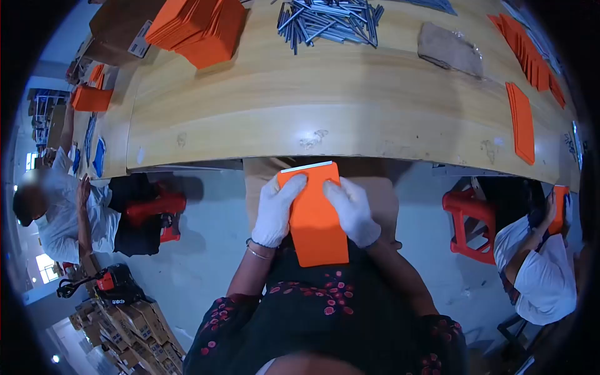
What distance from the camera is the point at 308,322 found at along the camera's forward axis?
0.211 m

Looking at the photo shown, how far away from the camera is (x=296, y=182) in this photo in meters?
0.302

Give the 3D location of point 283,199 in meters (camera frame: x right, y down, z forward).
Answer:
(-0.027, 0.002, 0.304)

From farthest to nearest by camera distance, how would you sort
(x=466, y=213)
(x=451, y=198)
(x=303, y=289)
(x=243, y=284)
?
(x=451, y=198)
(x=466, y=213)
(x=243, y=284)
(x=303, y=289)

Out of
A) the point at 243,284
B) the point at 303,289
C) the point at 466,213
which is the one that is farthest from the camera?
the point at 466,213

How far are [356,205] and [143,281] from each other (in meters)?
2.354

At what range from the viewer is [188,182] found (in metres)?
1.158

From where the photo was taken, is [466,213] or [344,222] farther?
[466,213]

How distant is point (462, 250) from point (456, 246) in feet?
0.197

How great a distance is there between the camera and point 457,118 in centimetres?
25.6

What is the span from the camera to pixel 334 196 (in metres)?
0.300

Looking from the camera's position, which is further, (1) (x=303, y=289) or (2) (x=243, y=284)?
(2) (x=243, y=284)

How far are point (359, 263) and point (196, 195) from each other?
1172 mm

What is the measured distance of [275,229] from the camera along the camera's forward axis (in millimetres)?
309

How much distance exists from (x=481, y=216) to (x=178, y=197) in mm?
1902

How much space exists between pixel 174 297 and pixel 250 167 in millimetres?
1721

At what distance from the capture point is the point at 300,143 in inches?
12.58

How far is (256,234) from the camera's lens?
0.318m

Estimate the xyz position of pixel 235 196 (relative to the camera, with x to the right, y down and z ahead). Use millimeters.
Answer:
(-384, -11, 1102)

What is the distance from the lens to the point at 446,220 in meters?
0.894

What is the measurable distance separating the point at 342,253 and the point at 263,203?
168 mm

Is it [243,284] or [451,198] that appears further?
[451,198]

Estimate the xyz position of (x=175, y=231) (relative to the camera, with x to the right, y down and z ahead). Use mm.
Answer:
(-916, 248, 1199)
